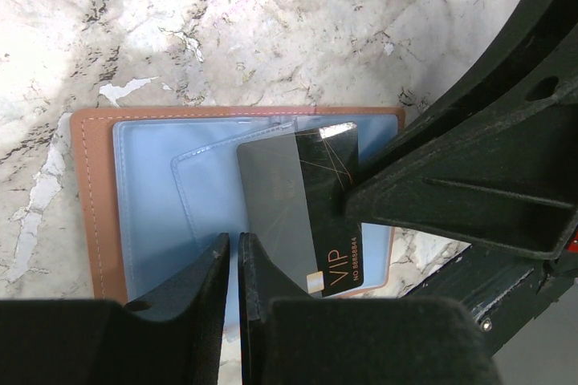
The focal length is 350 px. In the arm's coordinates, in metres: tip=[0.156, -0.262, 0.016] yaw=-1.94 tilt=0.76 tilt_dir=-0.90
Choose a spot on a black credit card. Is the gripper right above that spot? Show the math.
Black credit card: pixel (296, 166)
Where the gripper would land: (227, 234)
Gap right in the image ≈ 0.030 m
Gap up in the image ≈ 0.030 m
Image right, in the arm's axes = (cos(yaw), sin(yaw)) = (cos(-1.94), sin(-1.94)) = (-0.361, -0.933)
Image up, in the arm's axes = (-sin(yaw), cos(yaw)) = (0.933, -0.361)
Move = gap right × image right + gap up × image up = 0.030 × (-0.361, -0.933) + 0.030 × (0.933, -0.361) = (0.017, -0.039) m
Goal = tip + move = (0.156, -0.262) + (0.017, -0.039) = (0.173, -0.301) m
Distance to move = √(0.017² + (-0.039)²) = 0.043 m
Lined up (within 0.02 m)? 0.043 ≥ 0.02, so no
